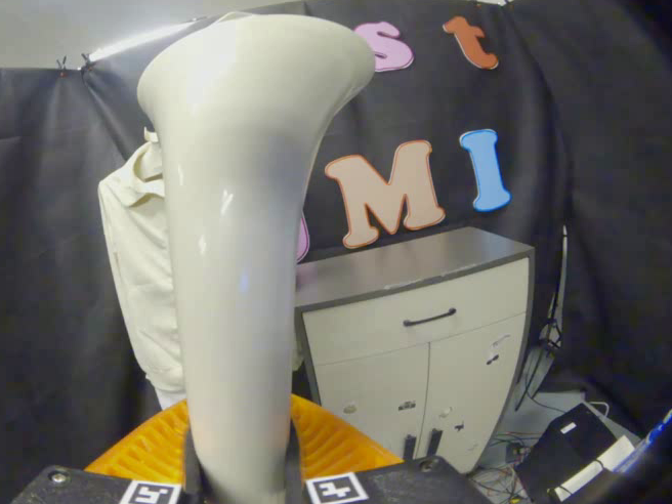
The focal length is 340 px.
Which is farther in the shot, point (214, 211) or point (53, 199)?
point (53, 199)

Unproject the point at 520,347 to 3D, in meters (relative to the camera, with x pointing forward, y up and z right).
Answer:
(0.705, -0.255, 0.474)

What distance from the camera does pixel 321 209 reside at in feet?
3.302

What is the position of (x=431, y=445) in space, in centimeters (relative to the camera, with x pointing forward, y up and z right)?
(74.0, -57.7, 30.1)

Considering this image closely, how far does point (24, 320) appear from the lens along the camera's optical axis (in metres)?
0.534

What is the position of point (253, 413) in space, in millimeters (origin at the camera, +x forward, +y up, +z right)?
(81, -52, -20)

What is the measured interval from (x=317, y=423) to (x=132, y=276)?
69.5 centimetres

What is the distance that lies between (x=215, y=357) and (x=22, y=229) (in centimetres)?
89.4

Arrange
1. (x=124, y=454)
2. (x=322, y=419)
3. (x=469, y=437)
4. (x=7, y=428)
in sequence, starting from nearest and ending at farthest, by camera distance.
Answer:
(x=124, y=454) < (x=322, y=419) < (x=7, y=428) < (x=469, y=437)

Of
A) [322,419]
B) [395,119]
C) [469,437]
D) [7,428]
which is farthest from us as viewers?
[395,119]

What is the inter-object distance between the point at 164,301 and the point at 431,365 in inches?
23.99

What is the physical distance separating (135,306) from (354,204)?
692 mm

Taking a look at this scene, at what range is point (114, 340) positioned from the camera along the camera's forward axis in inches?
29.57

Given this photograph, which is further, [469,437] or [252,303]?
[469,437]

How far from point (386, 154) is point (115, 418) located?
1.208m

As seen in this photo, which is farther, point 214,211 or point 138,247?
point 138,247

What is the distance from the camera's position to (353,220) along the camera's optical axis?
1.020m

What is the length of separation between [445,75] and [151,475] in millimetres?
1252

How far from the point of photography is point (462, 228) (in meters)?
0.972

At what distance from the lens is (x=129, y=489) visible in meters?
0.049

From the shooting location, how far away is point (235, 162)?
0.081m

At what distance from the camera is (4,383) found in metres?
0.434

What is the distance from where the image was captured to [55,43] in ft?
2.671
